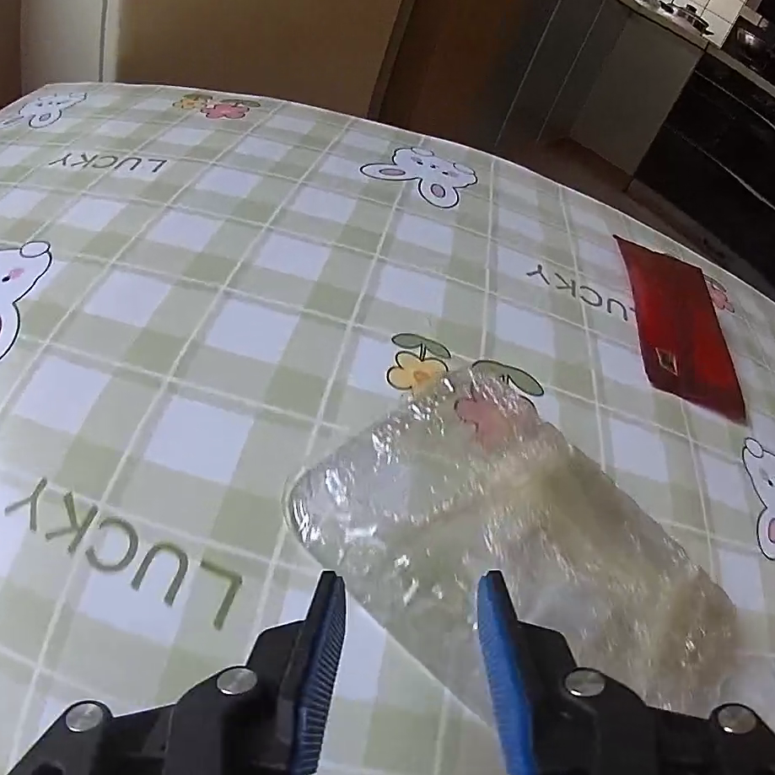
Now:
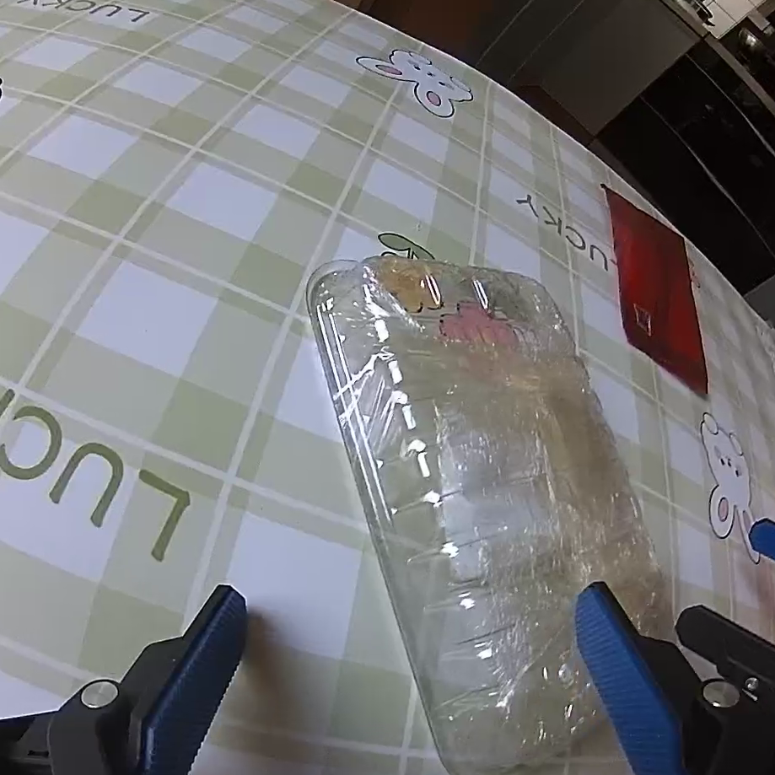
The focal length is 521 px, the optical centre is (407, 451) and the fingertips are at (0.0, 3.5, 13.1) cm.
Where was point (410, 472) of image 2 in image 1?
[426, 549]
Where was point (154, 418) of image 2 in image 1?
[210, 520]
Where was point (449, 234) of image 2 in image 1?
[460, 321]
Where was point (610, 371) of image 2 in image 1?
[634, 419]
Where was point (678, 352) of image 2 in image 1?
[708, 384]
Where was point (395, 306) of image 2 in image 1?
[409, 402]
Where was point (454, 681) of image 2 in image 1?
[480, 719]
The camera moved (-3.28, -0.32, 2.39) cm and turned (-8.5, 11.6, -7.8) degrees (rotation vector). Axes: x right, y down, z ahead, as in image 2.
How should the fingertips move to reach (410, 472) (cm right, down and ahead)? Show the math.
Same point in image 1: (426, 549)
Lens distortion: small
With the camera's turn undone = (426, 549) rotated by (8.5, -11.6, 7.8) degrees = (312, 466)
Disparity in x = 312 - 410 = -98 px
Pixels from centre = 312 - 407 = -95 px
Depth = (focal length * move right - pixels from centre * move ahead) / disparity = (521 * (-3.28) - (-95) * 2.39) / (-98) = (-1708.88 - (-227.05)) / (-98) = -1481.83 / (-98) = 15.1 cm
Right of the camera = (x - centre x) * depth / focal length = (410 - 407) * 15.1 / 521 = 0.1 cm
Down from the camera = (y - centre y) * depth / focal length = (472 - 451) * 15.1 / 521 = 0.6 cm
From the fingertips = (right, down, depth) - fingertips = (0.1, 0.6, 15.1) - (0.0, 3.5, 13.1) = (0.1, -2.9, 2.0) cm
Would the fingertips close on that exact spot? no
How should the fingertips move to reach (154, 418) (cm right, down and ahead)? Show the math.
Same point in image 1: (210, 520)
Lens distortion: too large to triangulate
Depth by eye ≈ 12.9 cm
Right of the camera ≈ -6.9 cm
Down from the camera ≈ -0.9 cm
From the fingertips = (right, down, depth) - fingertips = (-6.9, -0.9, 12.9) - (0.0, 3.5, 13.1) = (-6.9, -4.4, -0.2) cm
Would the fingertips close on that exact spot? no
